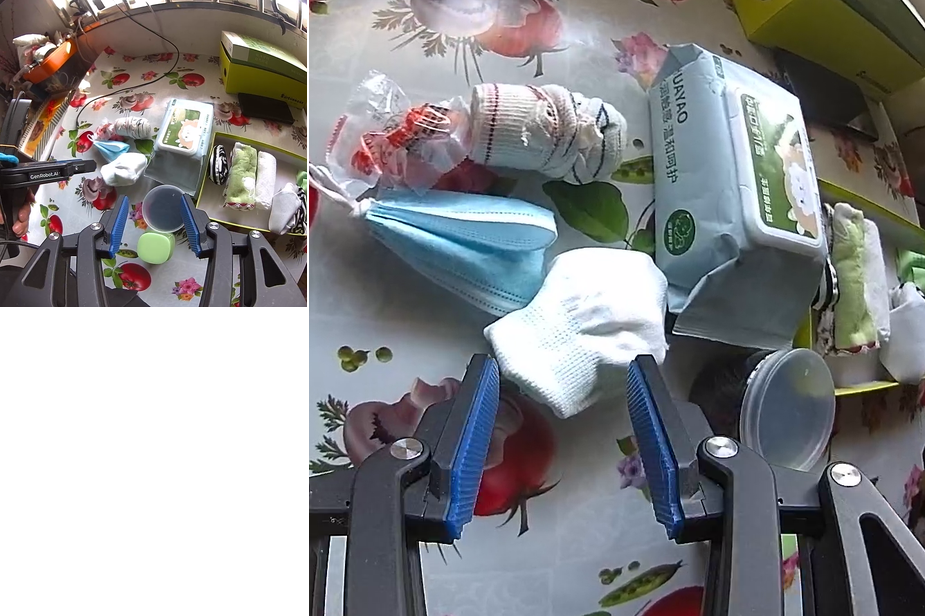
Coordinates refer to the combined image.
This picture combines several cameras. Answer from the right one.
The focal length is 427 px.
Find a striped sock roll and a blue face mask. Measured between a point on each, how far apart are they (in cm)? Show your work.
Striped sock roll: at (548, 130), depth ≈ 18.9 cm
Blue face mask: at (469, 242), depth ≈ 18.3 cm
Difference in the image plane ≈ 6.2 cm
Depth difference = 18.9 - 18.3 = 0.6 cm
Total distance = √(difference in the image plane² + depth difference²) = √(6.2² + 0.6²) = 6.2 cm
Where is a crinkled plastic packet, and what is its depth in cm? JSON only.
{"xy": [386, 134], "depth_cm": 17.8}
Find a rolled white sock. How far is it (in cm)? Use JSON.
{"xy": [587, 325], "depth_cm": 17.6}
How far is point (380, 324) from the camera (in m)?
0.185
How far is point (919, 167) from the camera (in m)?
0.464
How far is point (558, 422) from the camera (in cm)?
20.4
